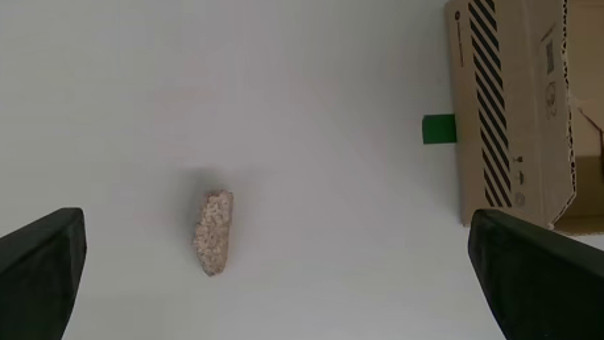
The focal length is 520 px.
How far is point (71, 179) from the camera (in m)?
0.421
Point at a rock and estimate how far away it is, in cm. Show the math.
Location: (215, 214)
Endpoints: (208, 274), (216, 191)
Size in pixels = √((216 − 208)² + (274 − 191)²) = 83 px
True size ≈ 6.5 cm
Depth = focal length × true size / size in pixels = 520 × 6.5 / 83 = 40.7 cm
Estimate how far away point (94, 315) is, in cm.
41.3
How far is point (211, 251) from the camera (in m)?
0.396
